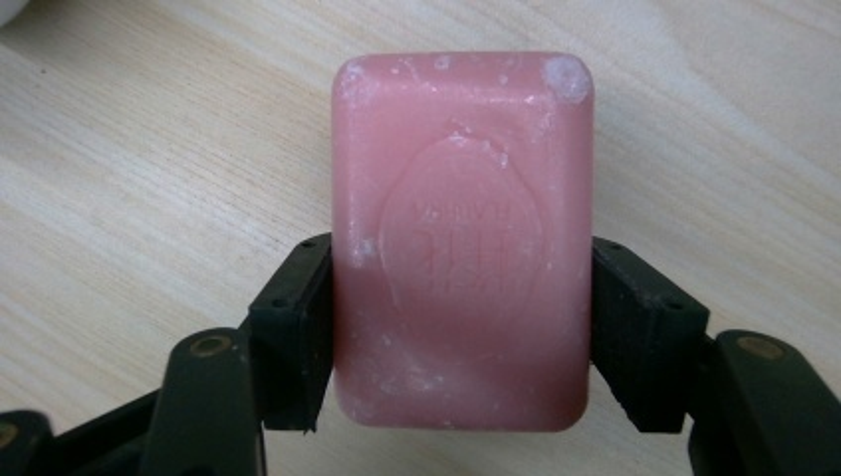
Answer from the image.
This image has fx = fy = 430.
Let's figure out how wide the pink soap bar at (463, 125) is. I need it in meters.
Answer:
about 0.050 meters
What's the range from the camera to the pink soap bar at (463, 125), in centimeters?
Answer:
about 7.9 centimeters
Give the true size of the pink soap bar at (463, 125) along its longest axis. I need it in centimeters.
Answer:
about 7.2 centimeters
